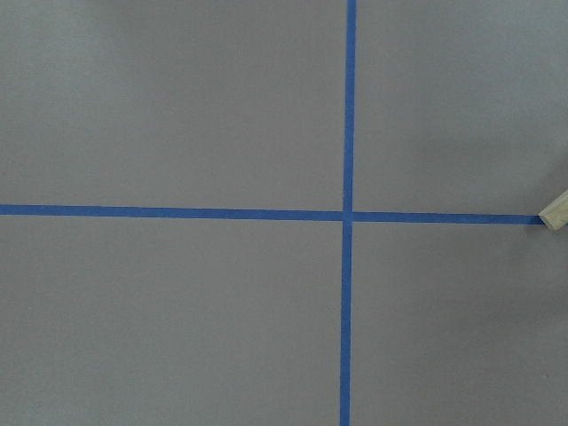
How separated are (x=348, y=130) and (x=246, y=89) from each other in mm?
110

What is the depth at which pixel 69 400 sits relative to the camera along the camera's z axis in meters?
0.39

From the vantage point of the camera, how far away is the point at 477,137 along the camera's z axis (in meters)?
0.42

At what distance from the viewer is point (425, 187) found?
0.41m

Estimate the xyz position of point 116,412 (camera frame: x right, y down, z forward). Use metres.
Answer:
(-0.161, 0.190, 0.395)

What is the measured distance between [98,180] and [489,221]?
1.275 feet

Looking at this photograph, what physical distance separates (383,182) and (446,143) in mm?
76

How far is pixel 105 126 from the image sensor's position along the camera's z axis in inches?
15.82

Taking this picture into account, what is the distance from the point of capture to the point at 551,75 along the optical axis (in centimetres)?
42.2

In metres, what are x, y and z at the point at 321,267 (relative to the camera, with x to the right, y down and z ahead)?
(0.037, 0.052, 0.406)

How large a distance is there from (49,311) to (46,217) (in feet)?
0.29

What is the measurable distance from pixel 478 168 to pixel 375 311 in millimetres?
178

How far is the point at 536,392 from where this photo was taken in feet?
1.35

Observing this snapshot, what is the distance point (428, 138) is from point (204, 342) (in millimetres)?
300

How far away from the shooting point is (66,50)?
1.322 ft

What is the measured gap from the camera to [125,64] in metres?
0.41

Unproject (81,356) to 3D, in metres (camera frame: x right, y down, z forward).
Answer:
(-0.194, 0.136, 0.394)

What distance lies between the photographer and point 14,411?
0.39 meters
